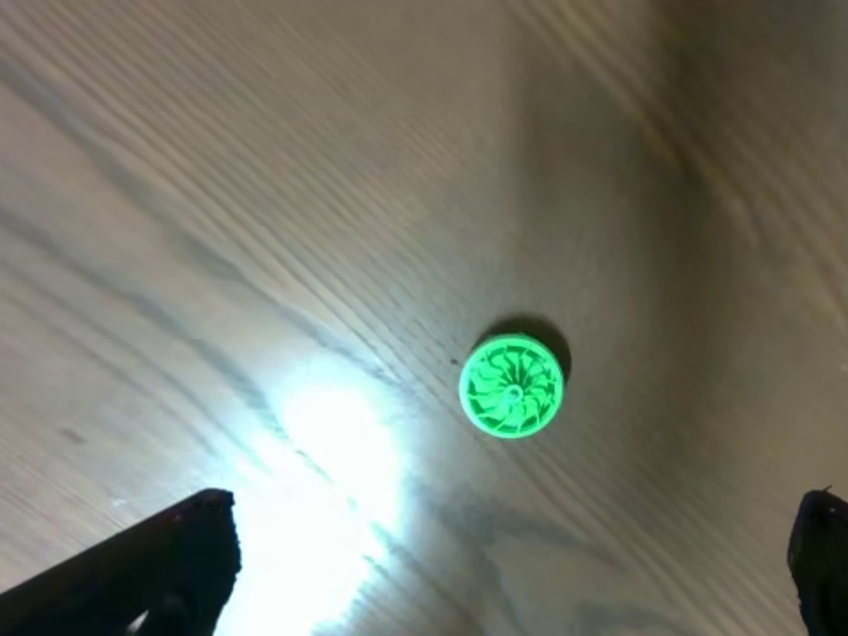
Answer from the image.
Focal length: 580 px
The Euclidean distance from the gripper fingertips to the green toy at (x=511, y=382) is 0.187 m.
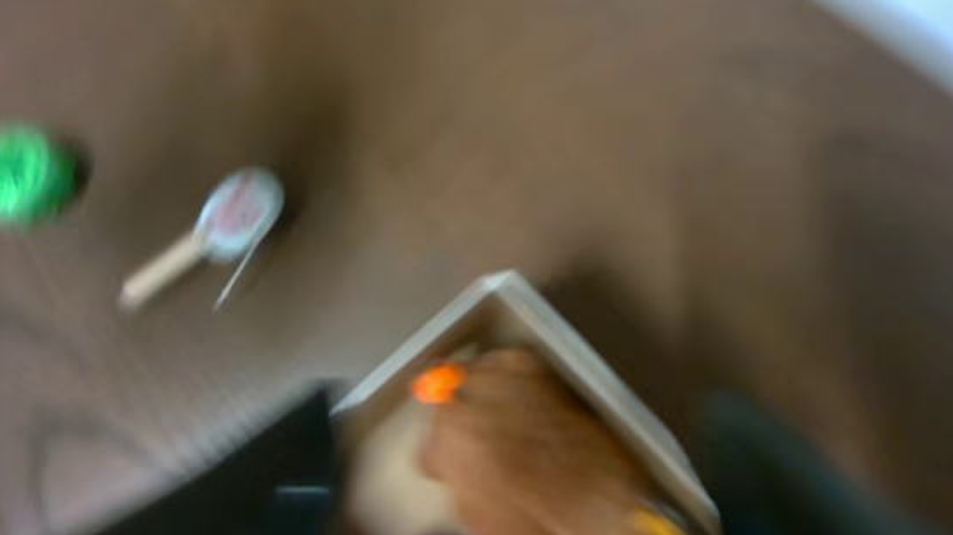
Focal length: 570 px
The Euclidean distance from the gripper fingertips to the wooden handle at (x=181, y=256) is 0.302 m.
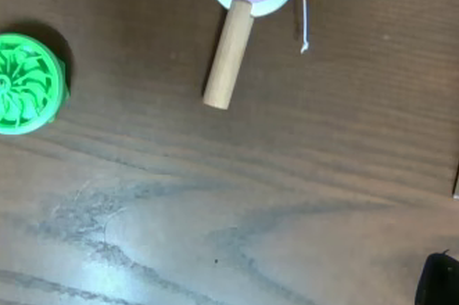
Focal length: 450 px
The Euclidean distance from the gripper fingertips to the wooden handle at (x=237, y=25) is 0.169 m.
